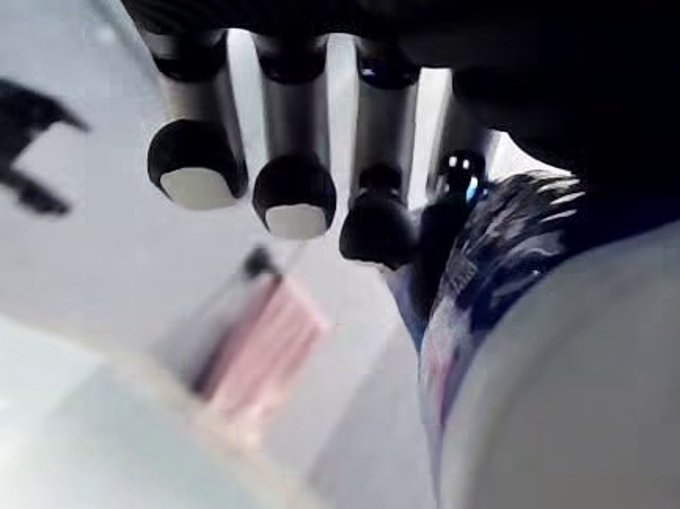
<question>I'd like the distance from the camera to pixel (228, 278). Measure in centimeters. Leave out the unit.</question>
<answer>90.3</answer>
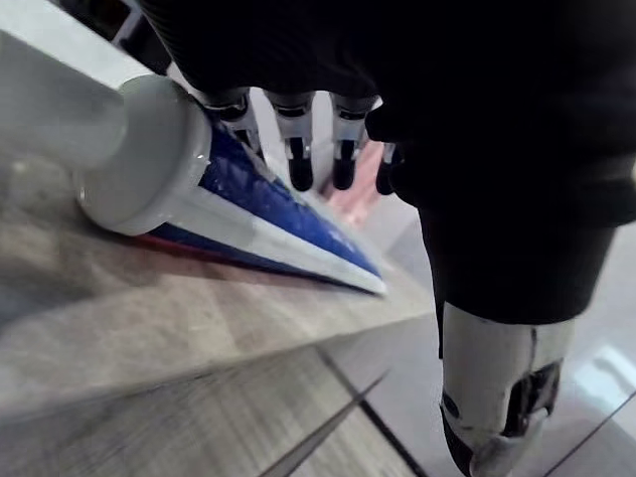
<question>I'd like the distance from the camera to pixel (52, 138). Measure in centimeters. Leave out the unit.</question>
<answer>7.9</answer>
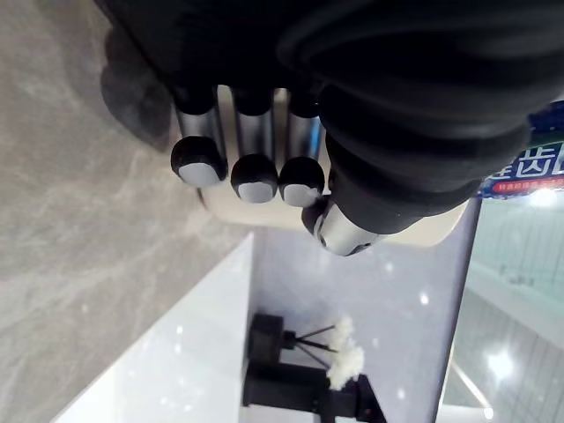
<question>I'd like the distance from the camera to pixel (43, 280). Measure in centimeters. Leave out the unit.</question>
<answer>8.8</answer>
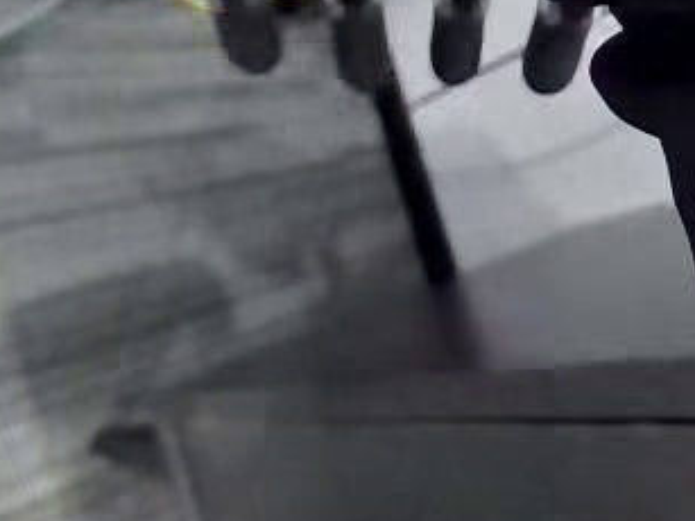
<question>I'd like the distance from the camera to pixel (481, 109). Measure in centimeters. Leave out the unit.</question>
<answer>76.6</answer>
